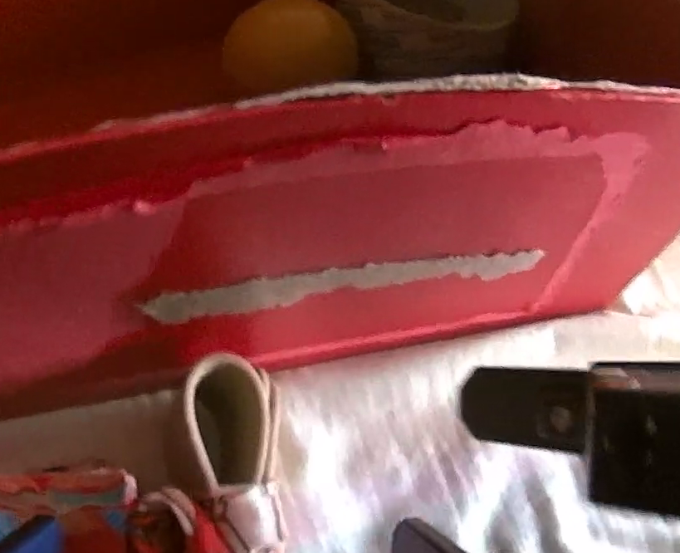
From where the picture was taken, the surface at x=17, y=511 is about 14.0 cm away.
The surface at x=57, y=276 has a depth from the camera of 12.6 cm.
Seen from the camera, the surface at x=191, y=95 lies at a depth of 27.5 cm.
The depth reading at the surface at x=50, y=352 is 15.5 cm.
